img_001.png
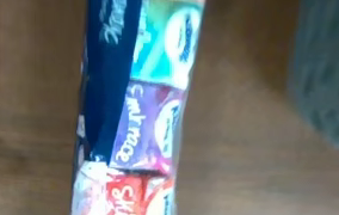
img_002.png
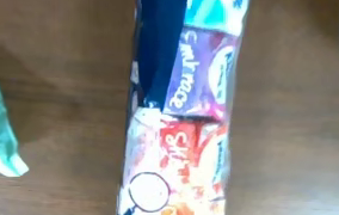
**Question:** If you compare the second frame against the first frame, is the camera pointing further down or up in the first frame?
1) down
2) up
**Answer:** 2)

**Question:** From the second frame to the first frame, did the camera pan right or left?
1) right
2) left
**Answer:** 1)

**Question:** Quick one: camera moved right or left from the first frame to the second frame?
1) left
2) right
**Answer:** 1)

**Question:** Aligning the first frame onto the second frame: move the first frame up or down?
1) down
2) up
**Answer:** 2)

